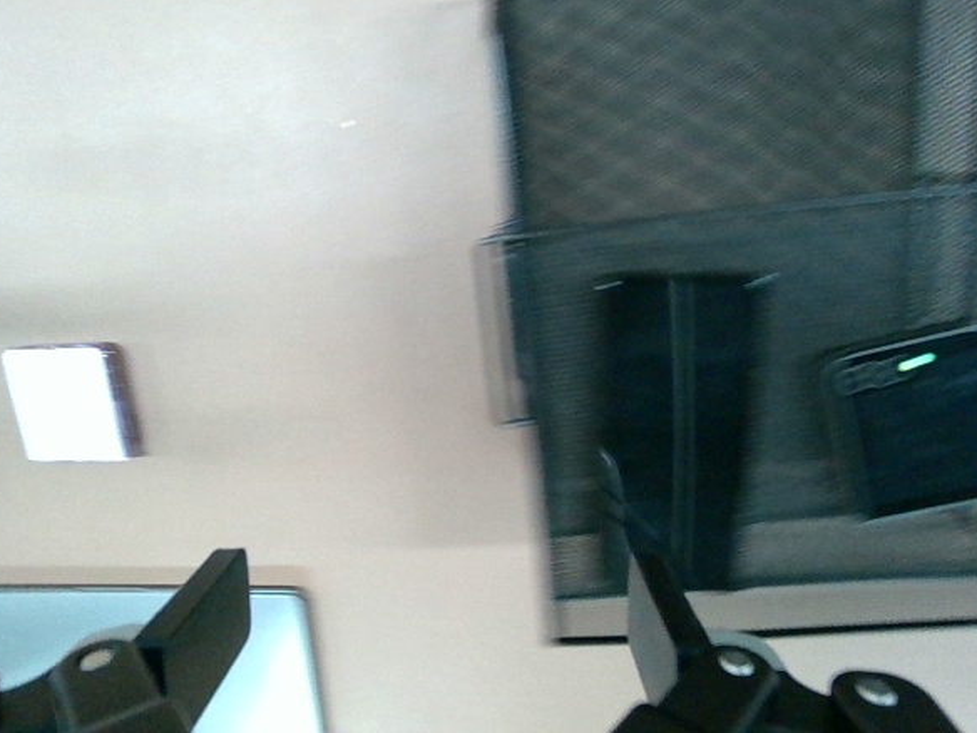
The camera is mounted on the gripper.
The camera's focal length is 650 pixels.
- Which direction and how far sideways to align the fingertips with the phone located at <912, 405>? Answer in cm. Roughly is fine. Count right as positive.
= +20
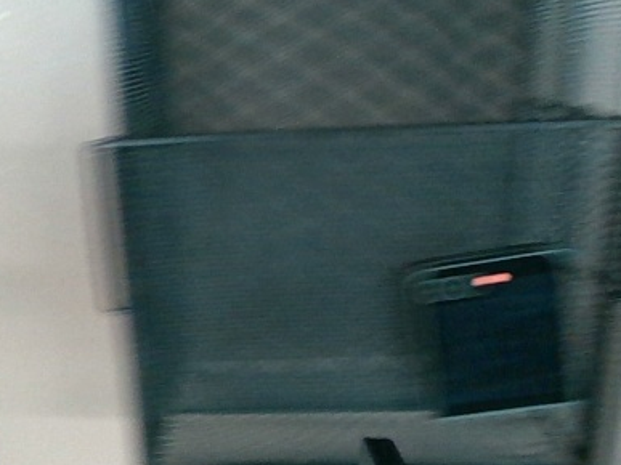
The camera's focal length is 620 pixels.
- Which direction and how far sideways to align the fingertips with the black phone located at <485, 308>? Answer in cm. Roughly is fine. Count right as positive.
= +14
